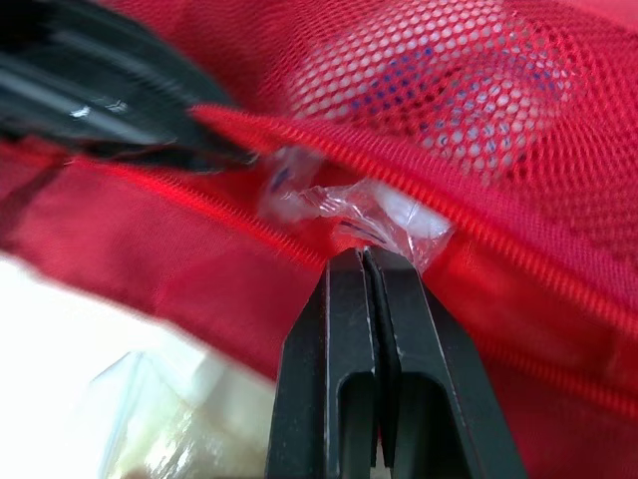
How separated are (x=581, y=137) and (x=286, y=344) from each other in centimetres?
9.7

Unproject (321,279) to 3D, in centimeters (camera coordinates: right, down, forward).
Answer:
(0.0, 0.8, 7.3)

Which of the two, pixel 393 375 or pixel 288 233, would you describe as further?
pixel 288 233

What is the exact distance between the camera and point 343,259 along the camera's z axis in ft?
0.254

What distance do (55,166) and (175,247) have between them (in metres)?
0.062

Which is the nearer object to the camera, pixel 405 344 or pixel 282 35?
pixel 405 344

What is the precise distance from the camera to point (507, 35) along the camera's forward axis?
0.356ft

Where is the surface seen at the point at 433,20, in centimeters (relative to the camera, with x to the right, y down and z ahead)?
(3.3, -6.4, 11.4)

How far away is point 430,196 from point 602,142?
0.190 ft

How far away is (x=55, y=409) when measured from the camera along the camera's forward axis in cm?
11.3

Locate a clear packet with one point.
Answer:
(384, 214)

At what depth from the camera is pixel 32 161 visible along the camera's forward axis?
0.456ft

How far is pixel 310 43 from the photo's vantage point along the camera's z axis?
0.411ft

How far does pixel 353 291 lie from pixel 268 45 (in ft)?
0.337

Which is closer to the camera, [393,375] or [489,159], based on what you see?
[393,375]

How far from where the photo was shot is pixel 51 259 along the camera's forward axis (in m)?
0.122

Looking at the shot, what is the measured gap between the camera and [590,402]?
8.6 cm

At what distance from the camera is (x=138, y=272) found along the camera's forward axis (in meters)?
0.114
